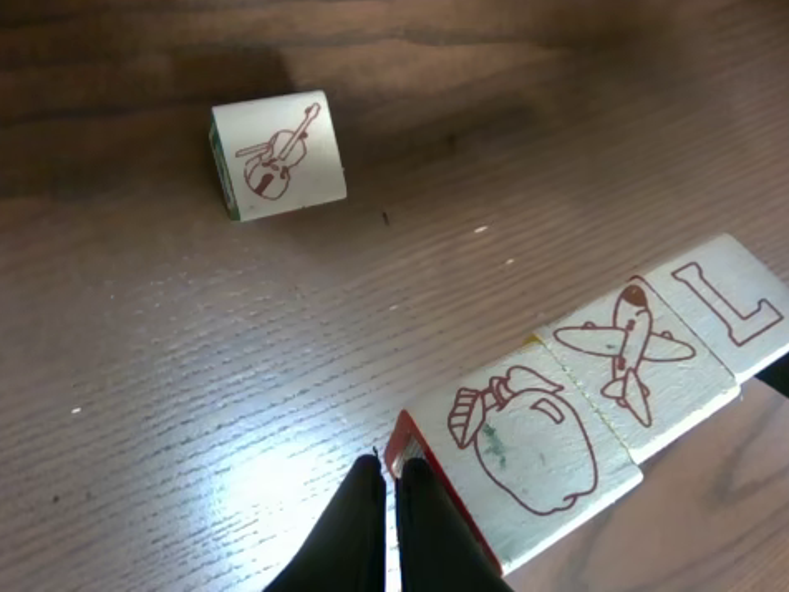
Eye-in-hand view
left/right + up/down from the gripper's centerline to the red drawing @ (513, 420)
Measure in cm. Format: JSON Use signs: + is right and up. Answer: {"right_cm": 2.1, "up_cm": 1.4}
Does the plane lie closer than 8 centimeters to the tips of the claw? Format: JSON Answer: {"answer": true}
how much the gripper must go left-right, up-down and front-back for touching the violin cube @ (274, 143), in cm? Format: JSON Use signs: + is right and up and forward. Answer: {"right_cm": -3.1, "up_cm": 4.6, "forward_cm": 7.4}
